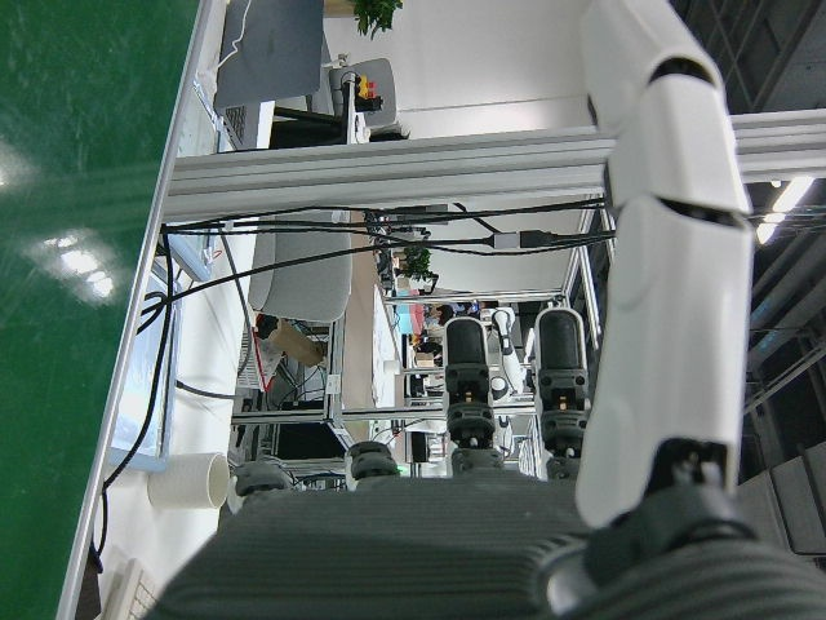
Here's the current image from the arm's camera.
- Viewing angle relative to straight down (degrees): 89
